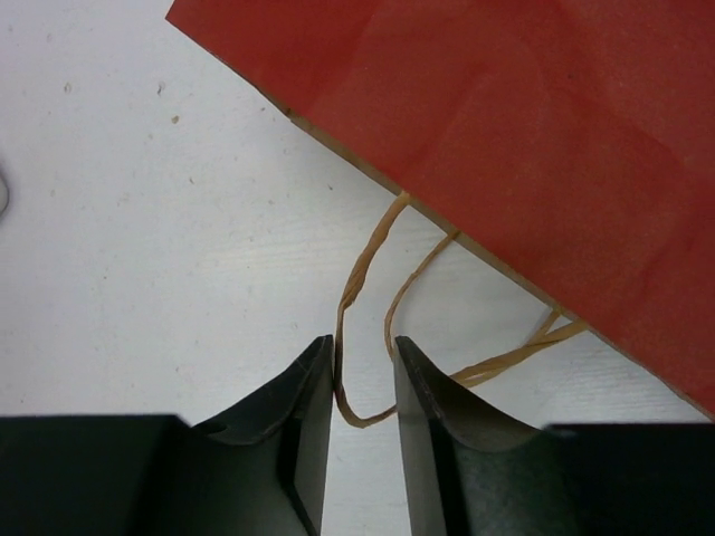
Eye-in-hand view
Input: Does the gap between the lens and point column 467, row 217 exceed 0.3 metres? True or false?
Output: False.
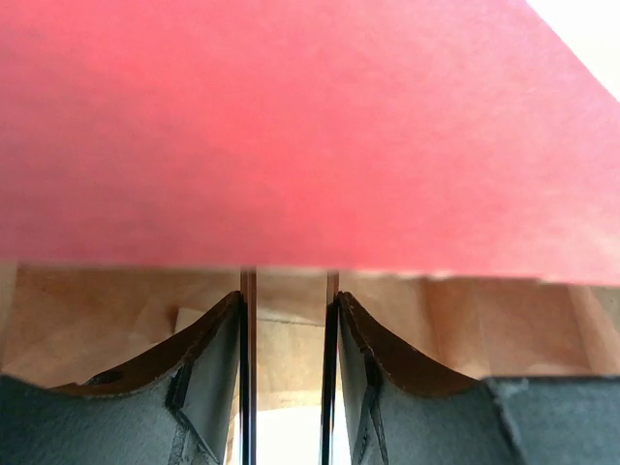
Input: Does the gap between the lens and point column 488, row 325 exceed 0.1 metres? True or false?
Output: True.
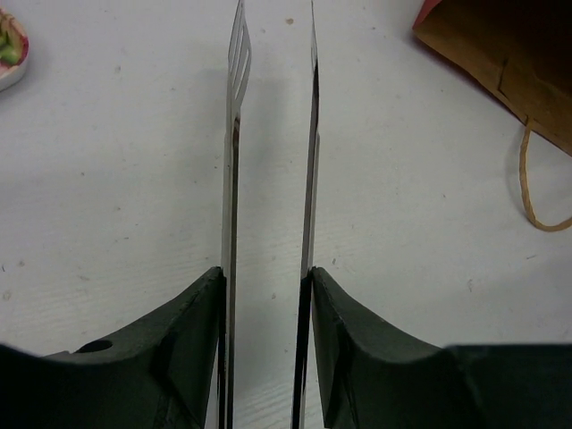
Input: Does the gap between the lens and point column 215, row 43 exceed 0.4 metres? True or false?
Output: False.
